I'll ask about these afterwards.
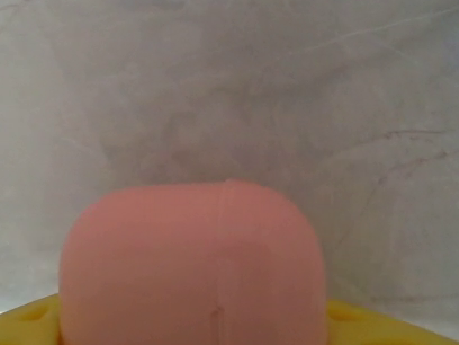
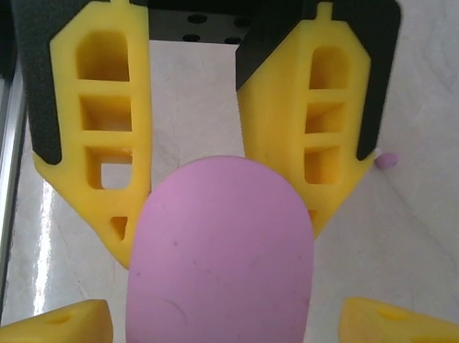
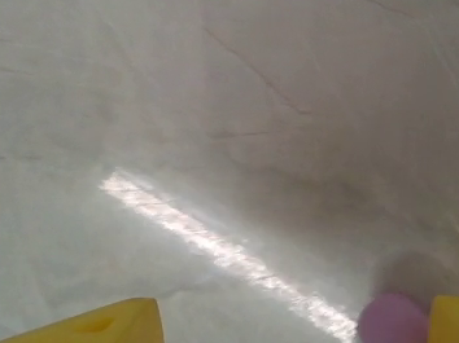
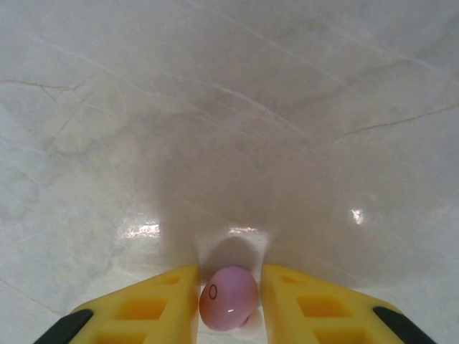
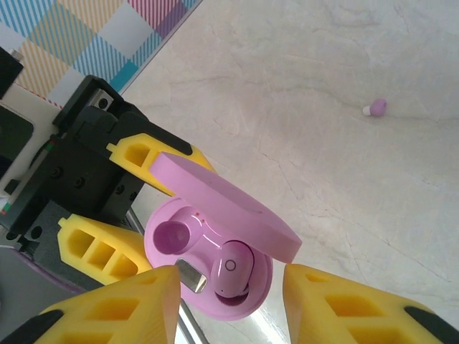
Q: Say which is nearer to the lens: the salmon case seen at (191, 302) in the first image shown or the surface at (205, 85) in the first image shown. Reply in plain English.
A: Going with the salmon case seen at (191, 302) in the first image shown.
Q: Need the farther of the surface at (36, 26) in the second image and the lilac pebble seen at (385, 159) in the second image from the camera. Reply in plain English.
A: The farther one is the lilac pebble seen at (385, 159) in the second image.
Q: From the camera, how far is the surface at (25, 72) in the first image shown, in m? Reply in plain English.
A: Around 0.092 m.
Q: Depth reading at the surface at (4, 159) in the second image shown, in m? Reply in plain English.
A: Somewhere near 0.336 m.
